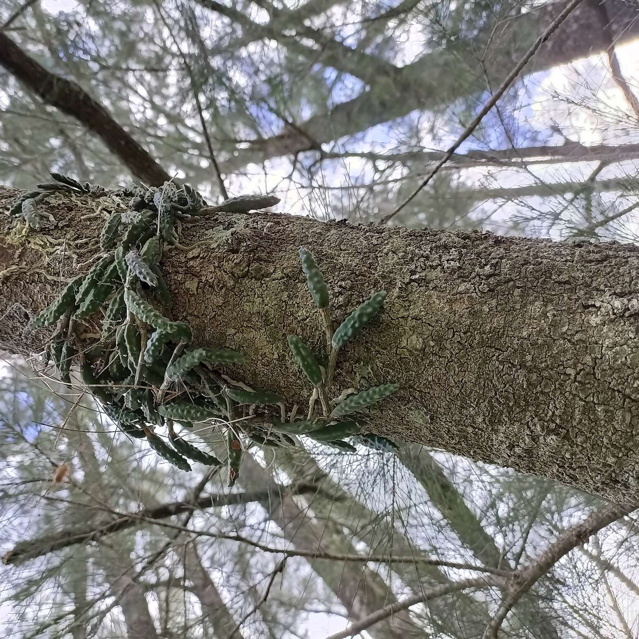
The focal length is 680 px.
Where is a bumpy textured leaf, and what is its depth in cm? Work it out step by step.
Pixel: (363, 399)
Edge pixels: (331, 413), (397, 384)
Span in the image = √((397 - 331)² + (413 - 384)²) = 72 px
True span ≈ 2.4 cm
Distance from the camera = focal length × true span / span in the image = 680 × 2.4 / 72 = 22.7 cm
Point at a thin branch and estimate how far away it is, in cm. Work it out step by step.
Pixel: (338, 556)
Edge pixels: (154, 523), (512, 572)
Span in the image = √((512 - 154)² + (572 - 523)²) = 361 px
True span ≈ 23.1 cm
Distance from the camera = focal length × true span / span in the image = 680 × 23.1 / 361 = 43.5 cm
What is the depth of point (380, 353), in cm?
23.2
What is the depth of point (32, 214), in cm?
28.8
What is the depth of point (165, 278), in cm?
26.4
